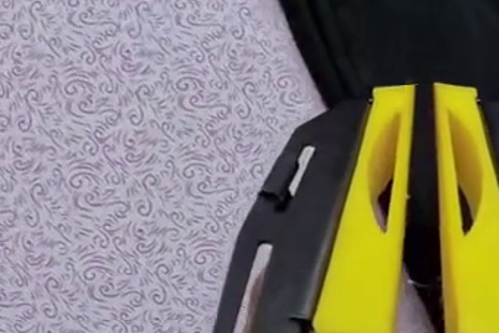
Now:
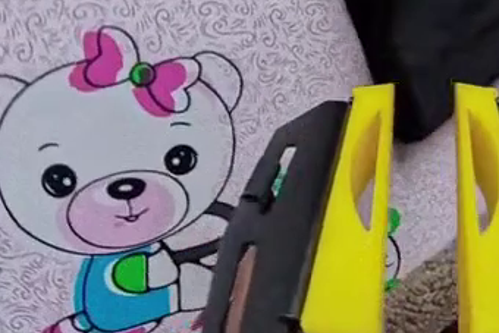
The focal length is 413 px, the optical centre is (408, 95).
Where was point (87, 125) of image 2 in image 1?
out of view
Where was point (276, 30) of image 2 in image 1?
hidden
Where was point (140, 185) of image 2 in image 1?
out of view
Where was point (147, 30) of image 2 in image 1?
out of view
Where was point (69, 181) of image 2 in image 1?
out of view
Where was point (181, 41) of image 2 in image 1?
out of view
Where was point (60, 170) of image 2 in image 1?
out of view
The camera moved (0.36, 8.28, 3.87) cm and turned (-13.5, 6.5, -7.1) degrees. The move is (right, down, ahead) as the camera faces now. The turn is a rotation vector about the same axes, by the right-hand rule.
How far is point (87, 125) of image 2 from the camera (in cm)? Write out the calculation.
Match in image 1: out of view, so can't triangulate
Depth ≈ 11.7 cm
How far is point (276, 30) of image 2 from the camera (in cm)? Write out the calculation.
Match in image 1: hidden, so can't triangulate
Depth ≈ 16.6 cm
